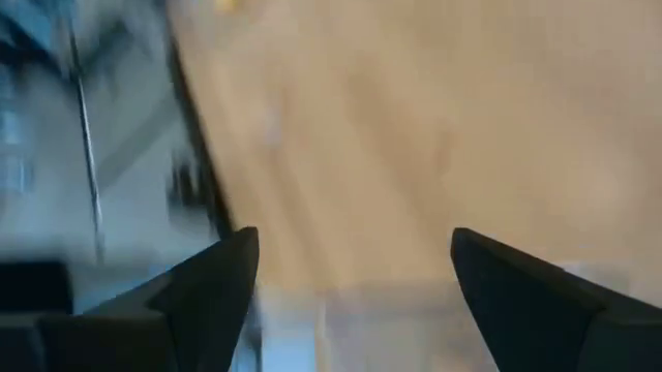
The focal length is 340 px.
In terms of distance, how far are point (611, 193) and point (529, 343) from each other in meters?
0.192

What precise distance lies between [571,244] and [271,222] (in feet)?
0.863

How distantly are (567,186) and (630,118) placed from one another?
5.5cm

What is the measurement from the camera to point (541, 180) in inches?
8.99

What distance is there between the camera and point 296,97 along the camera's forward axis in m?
0.373

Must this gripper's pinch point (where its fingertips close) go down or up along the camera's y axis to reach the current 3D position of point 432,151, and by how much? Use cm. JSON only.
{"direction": "up", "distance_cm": 4.5}

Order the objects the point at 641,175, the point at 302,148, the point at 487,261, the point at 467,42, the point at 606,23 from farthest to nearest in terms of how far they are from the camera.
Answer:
the point at 302,148, the point at 467,42, the point at 606,23, the point at 641,175, the point at 487,261

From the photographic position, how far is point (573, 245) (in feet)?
0.693

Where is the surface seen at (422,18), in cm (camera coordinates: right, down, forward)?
(8.6, -15.4, 30.7)

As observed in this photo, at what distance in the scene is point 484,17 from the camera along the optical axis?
10.81 inches

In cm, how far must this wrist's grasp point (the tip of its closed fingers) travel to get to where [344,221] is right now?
19.9

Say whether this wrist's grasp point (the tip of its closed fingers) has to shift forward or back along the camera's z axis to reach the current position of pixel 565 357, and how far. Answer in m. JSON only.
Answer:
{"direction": "back", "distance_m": 0.046}

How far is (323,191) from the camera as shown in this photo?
329 millimetres

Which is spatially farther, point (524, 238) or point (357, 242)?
point (357, 242)

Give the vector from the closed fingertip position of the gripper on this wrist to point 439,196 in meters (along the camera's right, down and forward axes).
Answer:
(0.077, -0.008, 0.155)

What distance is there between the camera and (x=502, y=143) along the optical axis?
0.811 ft

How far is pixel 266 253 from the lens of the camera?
1.166ft

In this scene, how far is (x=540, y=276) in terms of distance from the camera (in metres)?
0.070

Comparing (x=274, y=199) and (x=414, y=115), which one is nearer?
(x=414, y=115)

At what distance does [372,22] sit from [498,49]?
130 millimetres

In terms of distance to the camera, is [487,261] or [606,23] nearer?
[487,261]

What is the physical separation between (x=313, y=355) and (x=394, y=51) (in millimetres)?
292

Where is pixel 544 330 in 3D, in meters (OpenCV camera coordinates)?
(0.044, 0.030, 0.068)

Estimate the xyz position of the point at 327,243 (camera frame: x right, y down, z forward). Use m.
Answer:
(-0.002, 0.056, 0.313)

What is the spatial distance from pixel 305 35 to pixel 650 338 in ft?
1.291

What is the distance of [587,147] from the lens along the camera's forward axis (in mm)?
218

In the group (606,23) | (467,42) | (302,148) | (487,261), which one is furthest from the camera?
(302,148)
